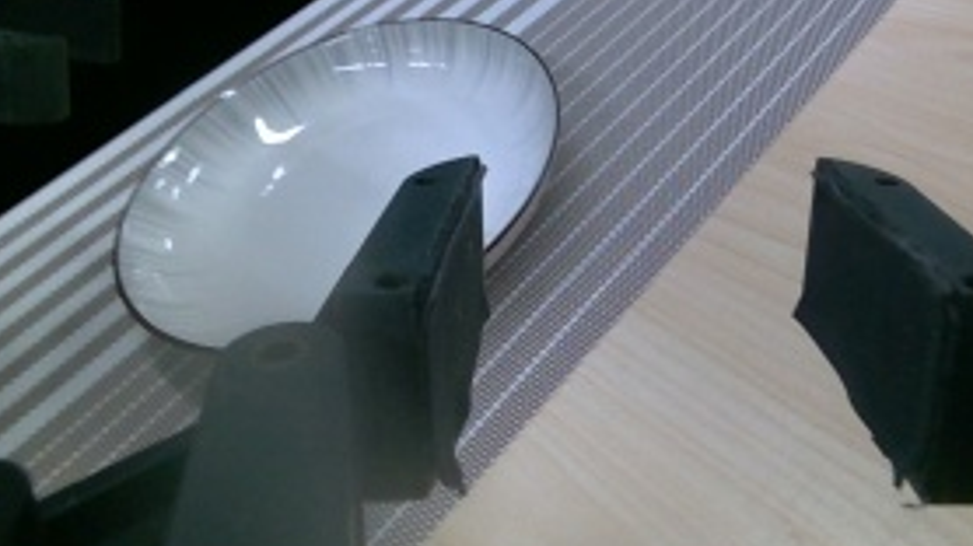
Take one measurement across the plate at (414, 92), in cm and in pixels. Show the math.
Actual size: about 17.9 cm
Edge pixels: (116, 241), (557, 102)
Size in the image = sqrt((557 - 116)^2 + (241 - 102)^2) = 462 px
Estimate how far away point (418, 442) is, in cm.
7.5
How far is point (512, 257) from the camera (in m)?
0.284
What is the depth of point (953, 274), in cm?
7.2
